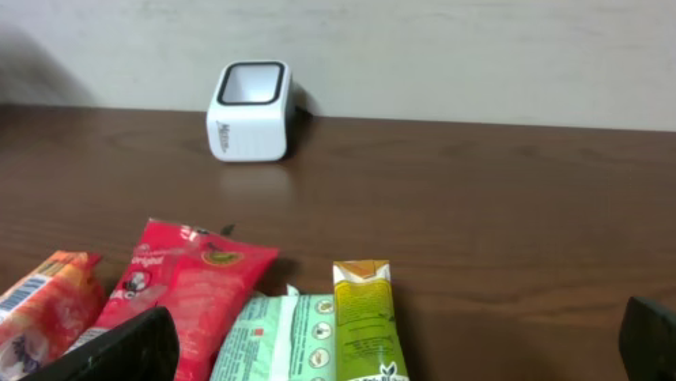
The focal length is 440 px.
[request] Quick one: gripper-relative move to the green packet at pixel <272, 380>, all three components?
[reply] Estimate: 6.7 cm to the left, 13.4 cm down and 10.6 cm forward.
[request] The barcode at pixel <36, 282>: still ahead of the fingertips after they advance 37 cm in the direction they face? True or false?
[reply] False
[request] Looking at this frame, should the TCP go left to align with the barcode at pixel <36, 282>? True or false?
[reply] True
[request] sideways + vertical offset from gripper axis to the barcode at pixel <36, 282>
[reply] The alignment correction needed for the barcode at pixel <36, 282> in gripper coordinates is 22.2 cm to the left and 10.0 cm down.
